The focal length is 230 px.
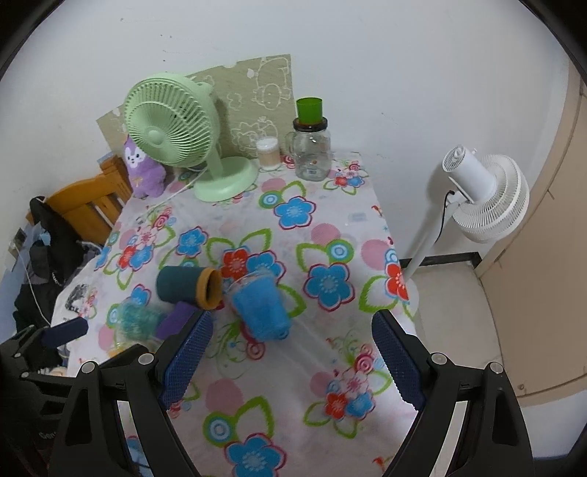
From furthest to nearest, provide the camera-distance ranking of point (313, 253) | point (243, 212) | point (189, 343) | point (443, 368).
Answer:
point (243, 212), point (313, 253), point (189, 343), point (443, 368)

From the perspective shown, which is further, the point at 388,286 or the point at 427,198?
the point at 427,198

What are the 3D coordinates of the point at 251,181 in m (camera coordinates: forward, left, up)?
(0.525, 0.098, 0.168)

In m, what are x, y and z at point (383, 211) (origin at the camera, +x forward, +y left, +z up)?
(0.785, -0.341, 0.146)

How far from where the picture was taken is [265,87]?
1.444 feet

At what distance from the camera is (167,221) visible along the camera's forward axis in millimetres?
490

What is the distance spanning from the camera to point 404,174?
2.113 ft

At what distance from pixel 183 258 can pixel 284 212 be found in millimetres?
227

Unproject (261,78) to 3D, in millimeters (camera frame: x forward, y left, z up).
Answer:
(418, 72, 411)

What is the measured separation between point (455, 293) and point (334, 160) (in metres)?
1.056

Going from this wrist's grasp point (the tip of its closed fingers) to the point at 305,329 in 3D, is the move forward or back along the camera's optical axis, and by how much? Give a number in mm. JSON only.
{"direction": "forward", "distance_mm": 187}

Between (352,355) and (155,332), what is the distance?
277 millimetres

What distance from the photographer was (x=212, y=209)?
49.1cm

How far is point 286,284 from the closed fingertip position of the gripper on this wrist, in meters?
0.233

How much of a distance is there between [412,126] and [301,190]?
0.390 m

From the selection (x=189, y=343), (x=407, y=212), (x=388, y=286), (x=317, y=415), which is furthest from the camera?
(x=407, y=212)

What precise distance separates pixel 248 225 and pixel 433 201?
70.6 centimetres

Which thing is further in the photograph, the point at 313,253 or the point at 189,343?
the point at 313,253

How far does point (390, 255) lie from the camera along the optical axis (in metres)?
0.373

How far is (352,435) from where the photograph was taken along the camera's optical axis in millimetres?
216

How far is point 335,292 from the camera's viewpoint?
344 millimetres

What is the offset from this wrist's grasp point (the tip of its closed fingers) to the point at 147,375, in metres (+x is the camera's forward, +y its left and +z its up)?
(-0.070, 0.053, -0.008)

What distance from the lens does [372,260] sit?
1.214ft

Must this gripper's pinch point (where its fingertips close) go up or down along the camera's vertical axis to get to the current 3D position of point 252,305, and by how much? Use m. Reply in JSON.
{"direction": "down", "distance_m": 0.035}

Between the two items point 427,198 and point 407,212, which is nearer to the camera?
point 427,198

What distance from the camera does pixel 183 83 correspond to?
250 mm

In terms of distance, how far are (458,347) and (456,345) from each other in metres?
0.019
